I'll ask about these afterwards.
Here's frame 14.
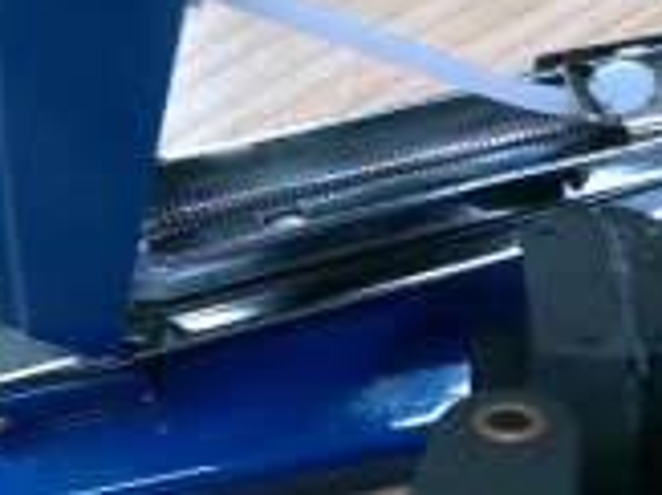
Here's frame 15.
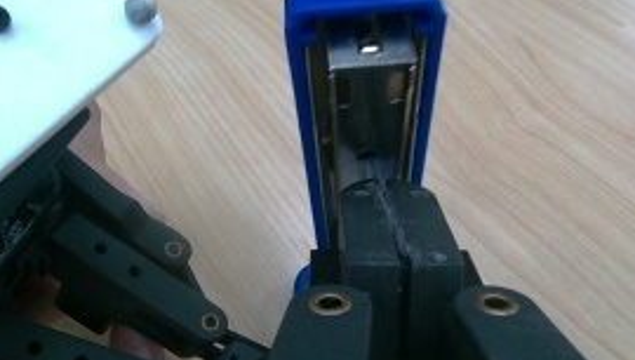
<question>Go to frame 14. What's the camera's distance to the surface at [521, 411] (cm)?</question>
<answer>Roughly 6.9 cm.</answer>
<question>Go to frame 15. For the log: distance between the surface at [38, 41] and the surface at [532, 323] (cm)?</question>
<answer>Around 8.5 cm.</answer>
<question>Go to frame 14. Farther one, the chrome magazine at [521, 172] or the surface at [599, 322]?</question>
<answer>The chrome magazine at [521, 172] is further away.</answer>
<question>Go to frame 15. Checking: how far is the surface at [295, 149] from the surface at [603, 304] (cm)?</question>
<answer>About 14.5 cm.</answer>
